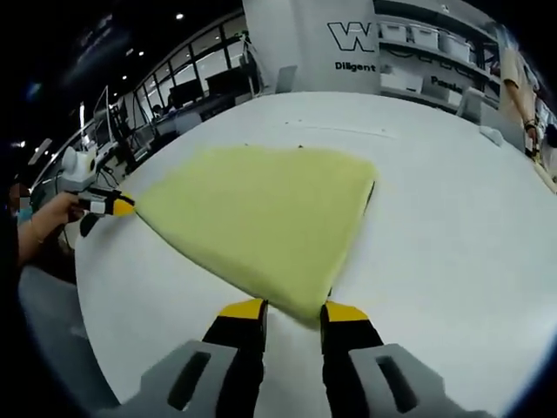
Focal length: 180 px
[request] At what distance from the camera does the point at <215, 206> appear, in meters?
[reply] Around 0.208 m
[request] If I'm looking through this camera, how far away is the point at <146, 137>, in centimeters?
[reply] Around 315.2 cm
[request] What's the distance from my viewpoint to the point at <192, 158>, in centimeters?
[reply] Around 36.4 cm
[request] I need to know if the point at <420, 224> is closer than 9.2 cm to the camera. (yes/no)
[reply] No
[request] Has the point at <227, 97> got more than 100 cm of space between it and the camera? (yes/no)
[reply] Yes
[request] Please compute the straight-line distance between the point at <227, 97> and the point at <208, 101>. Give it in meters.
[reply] Around 0.260 m
